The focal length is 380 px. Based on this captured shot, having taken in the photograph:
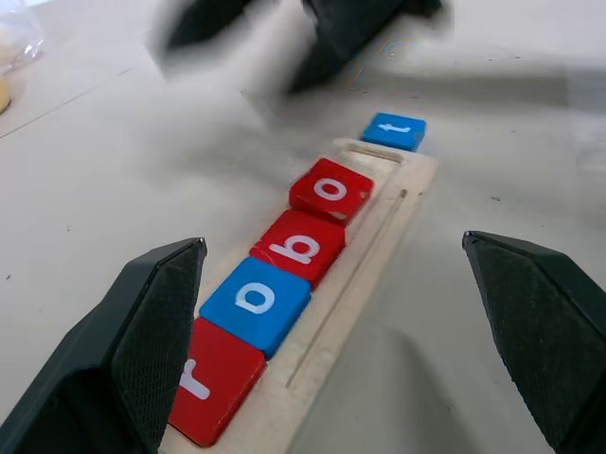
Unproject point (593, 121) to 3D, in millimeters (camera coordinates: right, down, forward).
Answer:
(174, -65, 223)

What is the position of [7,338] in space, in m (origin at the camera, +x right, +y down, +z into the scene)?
(-0.117, 0.043, 0.146)

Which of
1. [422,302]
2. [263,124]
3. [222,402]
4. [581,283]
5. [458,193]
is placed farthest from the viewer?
[263,124]

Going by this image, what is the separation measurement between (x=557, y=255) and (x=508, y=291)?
0.012m

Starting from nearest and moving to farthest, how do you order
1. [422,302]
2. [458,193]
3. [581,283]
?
1. [581,283]
2. [422,302]
3. [458,193]

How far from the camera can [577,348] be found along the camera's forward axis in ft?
0.199

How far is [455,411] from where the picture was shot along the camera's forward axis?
0.112m

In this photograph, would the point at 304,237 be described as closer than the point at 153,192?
Yes

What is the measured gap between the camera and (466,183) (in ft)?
0.621

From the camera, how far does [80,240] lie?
18.3 centimetres

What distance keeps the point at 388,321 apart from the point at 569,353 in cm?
7.6

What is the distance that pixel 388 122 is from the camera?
0.733ft

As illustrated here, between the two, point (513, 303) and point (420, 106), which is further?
point (420, 106)

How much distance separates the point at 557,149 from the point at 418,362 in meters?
0.157

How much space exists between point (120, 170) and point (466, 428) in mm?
218

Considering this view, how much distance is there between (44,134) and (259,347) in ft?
0.838

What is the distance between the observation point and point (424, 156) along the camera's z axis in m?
0.201

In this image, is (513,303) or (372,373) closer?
(513,303)

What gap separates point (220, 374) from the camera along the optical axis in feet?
0.383

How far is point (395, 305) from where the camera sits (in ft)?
0.460

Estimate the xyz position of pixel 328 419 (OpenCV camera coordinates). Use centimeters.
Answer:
(0.7, 5.8, 11.3)

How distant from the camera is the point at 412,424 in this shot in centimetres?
11.0

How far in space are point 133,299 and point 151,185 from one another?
0.159m
